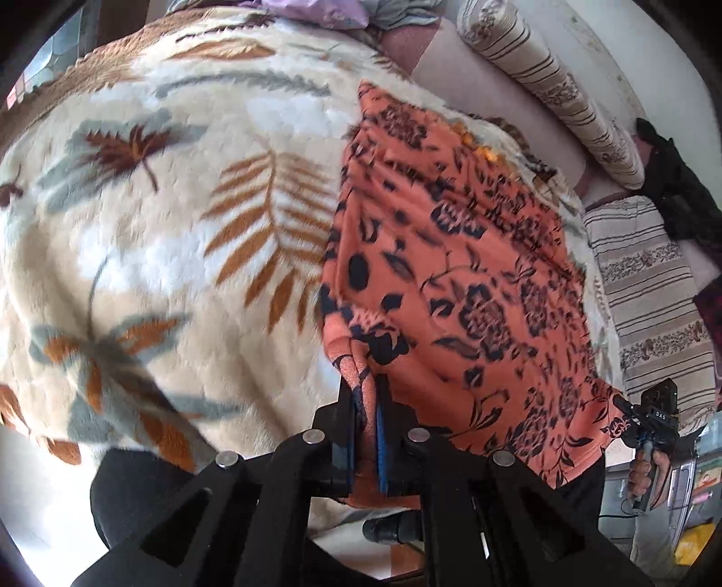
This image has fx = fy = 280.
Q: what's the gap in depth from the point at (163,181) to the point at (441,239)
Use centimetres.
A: 9.4 centimetres
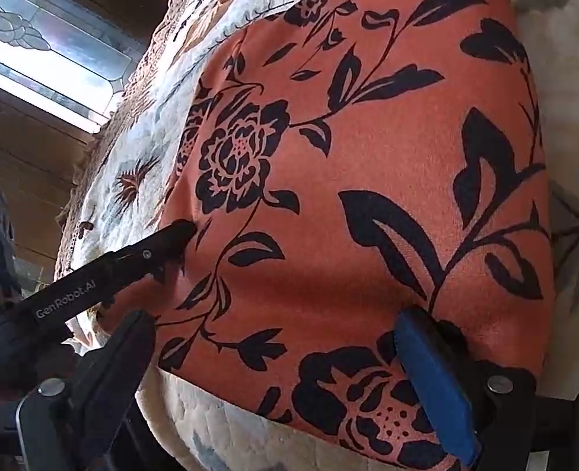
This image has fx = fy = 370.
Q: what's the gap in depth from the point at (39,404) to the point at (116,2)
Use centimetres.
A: 85.5 centimetres
